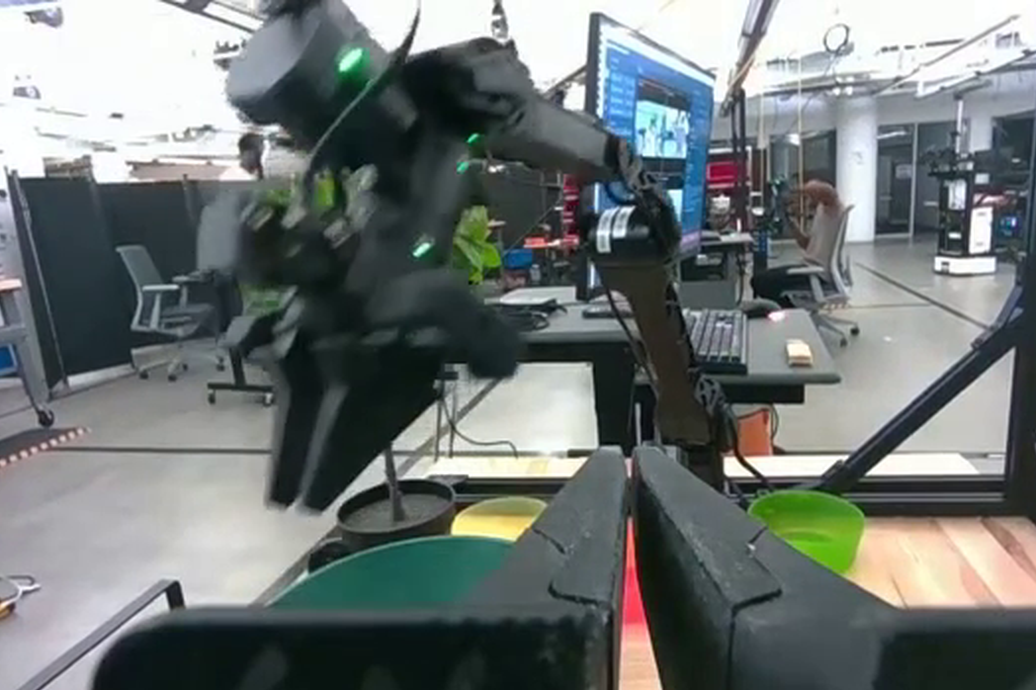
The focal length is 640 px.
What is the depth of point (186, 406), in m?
4.41
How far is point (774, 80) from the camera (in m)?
4.74
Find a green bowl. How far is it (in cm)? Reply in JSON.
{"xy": [811, 520], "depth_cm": 69.8}
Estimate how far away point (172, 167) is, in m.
5.03
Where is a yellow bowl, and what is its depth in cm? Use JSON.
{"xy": [499, 517], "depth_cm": 76.8}
